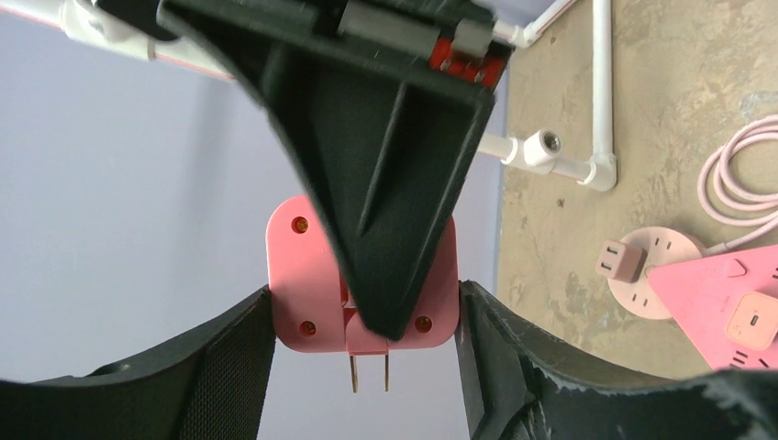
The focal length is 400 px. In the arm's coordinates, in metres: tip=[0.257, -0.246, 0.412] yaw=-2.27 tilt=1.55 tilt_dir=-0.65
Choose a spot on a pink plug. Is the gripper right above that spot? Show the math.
Pink plug: at (316, 321)
Where the gripper would land: (374, 288)
Gap right in the picture ≈ -0.003 m
Gap up in the picture ≈ -0.015 m
Picture right, in the arm's axes = (cos(yaw), sin(yaw)) = (cos(-2.27), sin(-2.27)) = (-0.644, -0.765)
Picture up, in the arm's axes = (-sin(yaw), cos(yaw)) = (0.765, -0.644)
Move = gap right × picture right + gap up × picture up = -0.003 × (-0.644, -0.765) + (-0.015) × (0.765, -0.644) = (-0.010, 0.012) m
New position = tip + move = (0.257, -0.246) + (-0.010, 0.012) = (0.247, -0.234) m
Distance to move = √((-0.010)² + 0.012²) = 0.016 m
Lined up (within 0.02 m)? 0.016 < 0.02, so yes
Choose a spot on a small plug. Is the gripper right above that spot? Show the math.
Small plug: at (622, 257)
Where the gripper would land: (374, 288)
Gap right in the picture ≈ -0.108 m, ignoring height (the point only appears right of the landing spot because of the viewpoint)
Gap up in the picture ≈ 0.153 m
Picture right, in the arm's axes = (cos(yaw), sin(yaw)) = (cos(-2.27), sin(-2.27)) = (-0.644, -0.765)
Picture up, in the arm's axes = (-sin(yaw), cos(yaw)) = (0.765, -0.644)
Move = gap right × picture right + gap up × picture up = -0.108 × (-0.644, -0.765) + 0.153 × (0.765, -0.644) = (0.187, -0.016) m
New position = tip + move = (0.257, -0.246) + (0.187, -0.016) = (0.444, -0.262) m
Distance to move = √(0.187² + (-0.016)²) = 0.188 m
Lined up (within 0.02 m)? 0.188 ≥ 0.02, so no
